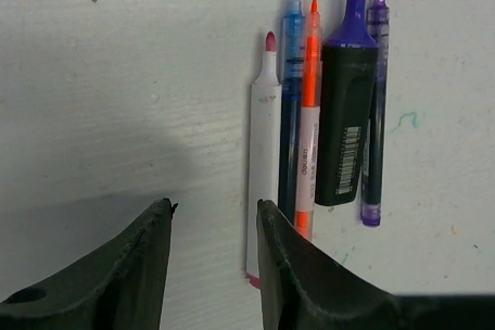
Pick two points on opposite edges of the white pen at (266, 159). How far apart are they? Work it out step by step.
Real span ≈ 1.3 cm
Edge pixels: (248, 159), (278, 160)
Span in the image = √((278 - 248)² + (160 - 159)²) = 30 px
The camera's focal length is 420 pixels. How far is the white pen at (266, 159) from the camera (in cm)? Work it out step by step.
Distance from the camera = focal length × real span / span in the image = 420 × 1.3 / 30 = 18.2 cm
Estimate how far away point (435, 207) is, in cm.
25.3
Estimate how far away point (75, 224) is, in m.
0.152
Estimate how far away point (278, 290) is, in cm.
9.4
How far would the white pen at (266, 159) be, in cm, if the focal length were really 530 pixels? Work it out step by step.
Distance from the camera = focal length × real span / span in the image = 530 × 1.3 / 30 = 23.0 cm
